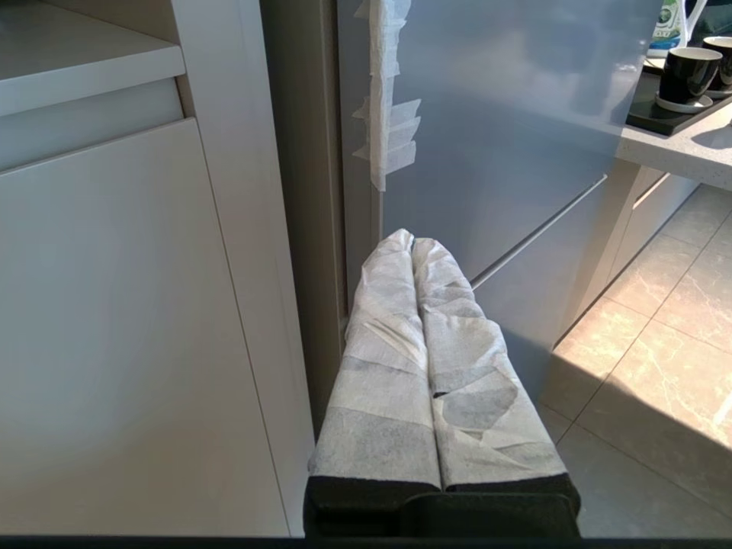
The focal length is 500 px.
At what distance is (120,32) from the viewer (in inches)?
14.36

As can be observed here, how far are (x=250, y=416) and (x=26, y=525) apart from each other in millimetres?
223

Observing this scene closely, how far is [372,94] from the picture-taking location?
0.377 meters

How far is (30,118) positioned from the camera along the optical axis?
300 mm

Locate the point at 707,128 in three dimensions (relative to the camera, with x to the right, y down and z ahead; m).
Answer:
(0.634, -0.272, 0.928)

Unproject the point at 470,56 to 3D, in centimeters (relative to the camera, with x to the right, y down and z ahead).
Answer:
(8.9, -18.7, 43.1)

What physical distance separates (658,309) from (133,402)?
184.3 cm

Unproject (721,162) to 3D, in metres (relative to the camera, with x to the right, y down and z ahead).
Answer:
(0.581, -0.182, 0.814)

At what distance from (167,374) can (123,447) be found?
77 mm

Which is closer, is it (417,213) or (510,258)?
(417,213)

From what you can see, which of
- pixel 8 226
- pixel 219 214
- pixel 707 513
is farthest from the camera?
pixel 707 513

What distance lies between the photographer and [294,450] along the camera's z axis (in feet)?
2.212

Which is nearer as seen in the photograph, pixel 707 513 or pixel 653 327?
pixel 707 513

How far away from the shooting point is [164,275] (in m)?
0.406

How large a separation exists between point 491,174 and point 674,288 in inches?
66.17

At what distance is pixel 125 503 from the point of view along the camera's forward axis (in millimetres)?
480

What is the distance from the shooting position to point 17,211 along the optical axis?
0.309 meters

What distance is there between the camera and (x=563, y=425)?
4.643ft

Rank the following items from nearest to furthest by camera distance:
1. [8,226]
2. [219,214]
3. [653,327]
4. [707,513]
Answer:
[8,226], [219,214], [707,513], [653,327]

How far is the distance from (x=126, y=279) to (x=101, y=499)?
224 millimetres

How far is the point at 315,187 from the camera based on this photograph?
0.480m

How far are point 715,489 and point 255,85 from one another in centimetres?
148.4

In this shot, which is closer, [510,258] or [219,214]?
[219,214]
